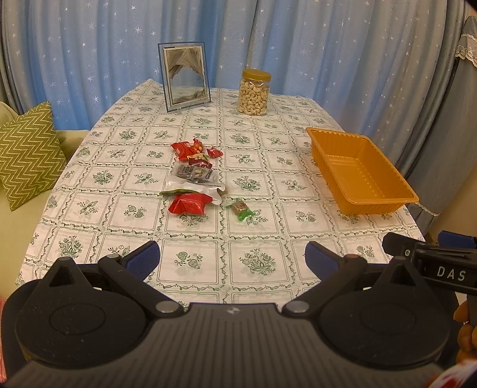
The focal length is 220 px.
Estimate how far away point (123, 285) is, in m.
0.069
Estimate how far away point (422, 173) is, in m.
1.020
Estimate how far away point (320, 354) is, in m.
0.040
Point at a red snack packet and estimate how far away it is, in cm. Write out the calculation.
Position in the image: (191, 202)
Endpoints: (190, 192), (190, 213)
Span in the image = 213 - 192 = 21 px
True span ≈ 3.4 cm
Depth = focal length * true span / span in the image = 220 * 3.4 / 21 = 35.6 cm
